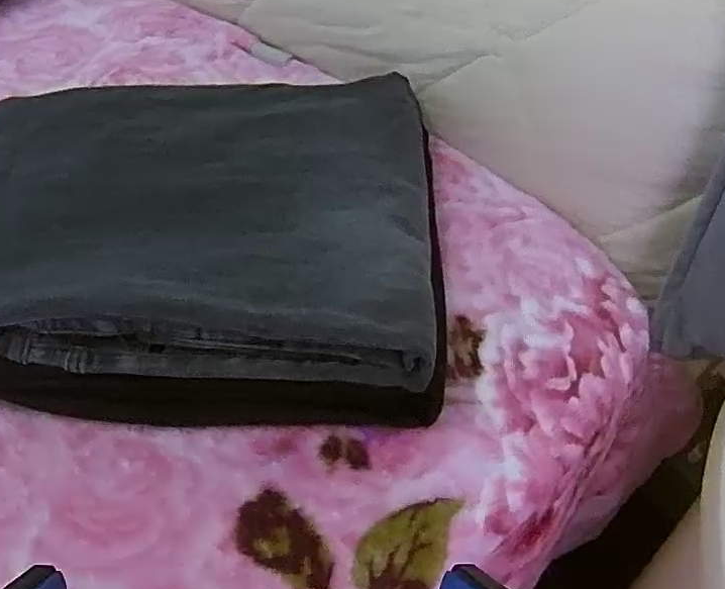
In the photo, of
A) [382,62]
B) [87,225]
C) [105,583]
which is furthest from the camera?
[382,62]

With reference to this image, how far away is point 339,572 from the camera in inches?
16.64

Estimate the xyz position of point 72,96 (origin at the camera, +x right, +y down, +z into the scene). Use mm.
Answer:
(-239, -174, 590)

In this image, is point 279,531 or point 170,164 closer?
point 279,531

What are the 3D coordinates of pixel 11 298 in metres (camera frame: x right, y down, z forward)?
(-0.222, -0.001, 0.443)

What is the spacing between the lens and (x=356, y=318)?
0.458 m

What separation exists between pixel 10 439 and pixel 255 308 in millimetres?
180

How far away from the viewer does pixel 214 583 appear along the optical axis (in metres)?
0.396

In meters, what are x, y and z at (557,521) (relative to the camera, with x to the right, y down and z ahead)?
(0.158, 0.173, 0.560)

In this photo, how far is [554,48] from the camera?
1.901 ft

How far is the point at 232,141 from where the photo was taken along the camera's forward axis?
569 mm

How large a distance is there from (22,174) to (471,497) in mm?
402

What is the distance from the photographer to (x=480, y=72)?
627mm

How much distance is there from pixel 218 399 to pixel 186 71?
16.73 inches

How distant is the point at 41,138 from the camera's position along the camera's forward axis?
555 mm

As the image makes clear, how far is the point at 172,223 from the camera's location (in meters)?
0.503

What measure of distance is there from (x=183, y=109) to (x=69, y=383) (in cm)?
25.6

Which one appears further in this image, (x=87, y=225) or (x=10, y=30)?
(x=10, y=30)

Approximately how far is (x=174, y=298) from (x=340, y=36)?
1.223ft

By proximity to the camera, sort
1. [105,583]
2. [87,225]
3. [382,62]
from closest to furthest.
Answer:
[105,583] < [87,225] < [382,62]

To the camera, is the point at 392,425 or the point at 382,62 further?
the point at 382,62

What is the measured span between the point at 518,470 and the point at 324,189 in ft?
0.783

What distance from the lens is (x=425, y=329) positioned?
0.474 metres
